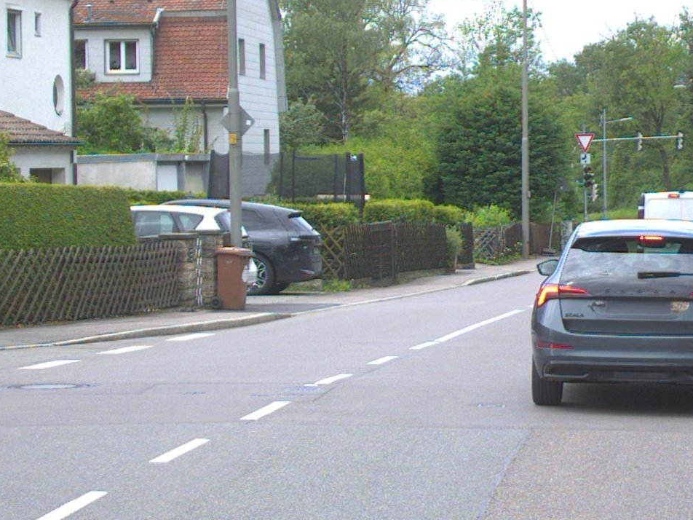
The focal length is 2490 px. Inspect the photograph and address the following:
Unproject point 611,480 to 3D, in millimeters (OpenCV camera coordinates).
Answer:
(1520, 1256, 14291)

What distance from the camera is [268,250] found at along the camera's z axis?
37.3m

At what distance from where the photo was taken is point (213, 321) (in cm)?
3143

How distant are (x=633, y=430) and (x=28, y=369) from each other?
7848 mm

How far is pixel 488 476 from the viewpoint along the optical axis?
14610 millimetres

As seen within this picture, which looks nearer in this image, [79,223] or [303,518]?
[303,518]

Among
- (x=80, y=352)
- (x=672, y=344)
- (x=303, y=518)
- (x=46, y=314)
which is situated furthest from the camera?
(x=46, y=314)

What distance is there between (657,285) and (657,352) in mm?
477

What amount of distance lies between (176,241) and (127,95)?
3647 centimetres

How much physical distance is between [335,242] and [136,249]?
10.8 meters

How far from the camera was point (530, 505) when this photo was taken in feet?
42.9

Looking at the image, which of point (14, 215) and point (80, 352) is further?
point (14, 215)

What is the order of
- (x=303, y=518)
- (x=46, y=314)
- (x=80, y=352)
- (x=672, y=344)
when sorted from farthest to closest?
(x=46, y=314), (x=80, y=352), (x=672, y=344), (x=303, y=518)

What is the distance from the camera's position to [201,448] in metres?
15.8

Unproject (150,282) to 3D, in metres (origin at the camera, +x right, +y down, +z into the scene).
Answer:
(-2.63, 0.29, 33.57)

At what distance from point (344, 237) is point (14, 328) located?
730 inches

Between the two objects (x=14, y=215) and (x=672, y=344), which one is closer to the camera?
(x=672, y=344)

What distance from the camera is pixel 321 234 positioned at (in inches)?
1777

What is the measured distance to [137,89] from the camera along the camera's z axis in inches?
3002

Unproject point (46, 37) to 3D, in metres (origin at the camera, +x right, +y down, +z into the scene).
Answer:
(-7.28, -5.38, 61.14)

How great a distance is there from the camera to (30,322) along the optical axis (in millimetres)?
30525

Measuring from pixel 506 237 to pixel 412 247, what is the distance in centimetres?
1825

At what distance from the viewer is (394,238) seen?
5064 centimetres
